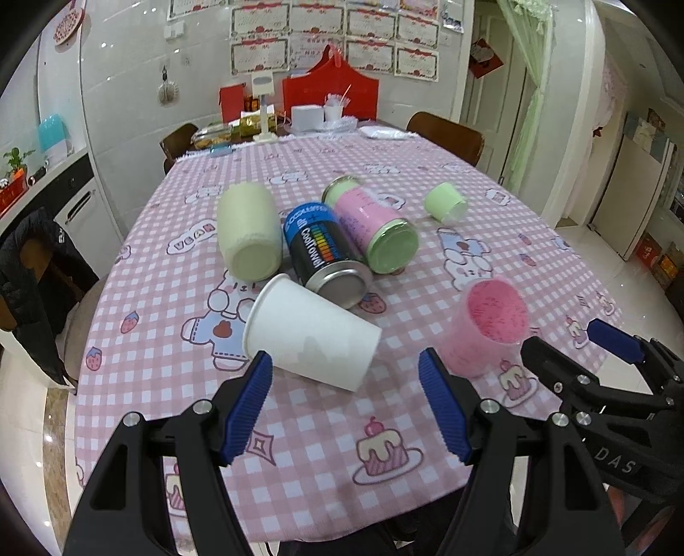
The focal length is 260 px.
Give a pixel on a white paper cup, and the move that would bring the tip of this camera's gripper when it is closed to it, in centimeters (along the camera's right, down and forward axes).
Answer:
(308, 334), offset (-2.4, -0.3, 4.2)

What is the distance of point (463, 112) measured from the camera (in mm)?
1854

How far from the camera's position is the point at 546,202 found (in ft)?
5.488

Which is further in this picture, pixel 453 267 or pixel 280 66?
pixel 280 66

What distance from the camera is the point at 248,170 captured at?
522 mm

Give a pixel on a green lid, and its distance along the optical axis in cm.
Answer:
(394,248), 27.4 cm

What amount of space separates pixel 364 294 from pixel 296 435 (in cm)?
13.7

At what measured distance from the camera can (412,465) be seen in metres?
0.158

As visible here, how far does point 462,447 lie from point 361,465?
0.413ft

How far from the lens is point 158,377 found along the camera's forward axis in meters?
0.190

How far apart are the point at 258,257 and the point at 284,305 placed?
0.314 ft

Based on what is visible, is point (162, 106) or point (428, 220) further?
point (162, 106)

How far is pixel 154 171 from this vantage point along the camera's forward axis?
3.297 feet

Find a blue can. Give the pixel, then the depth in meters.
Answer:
[325,254], 0.221 meters

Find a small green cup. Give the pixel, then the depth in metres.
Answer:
(444, 209), 0.357 metres

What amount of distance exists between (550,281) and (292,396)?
1.260 ft

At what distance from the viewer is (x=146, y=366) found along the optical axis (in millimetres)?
195

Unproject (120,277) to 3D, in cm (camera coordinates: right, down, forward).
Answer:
(-31.7, -1.2, 27.3)

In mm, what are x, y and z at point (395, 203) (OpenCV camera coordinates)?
(86, -139, 424)

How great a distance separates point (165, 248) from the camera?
12.64 inches

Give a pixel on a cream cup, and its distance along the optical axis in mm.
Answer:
(250, 237), 237 mm

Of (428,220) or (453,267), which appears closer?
(453,267)
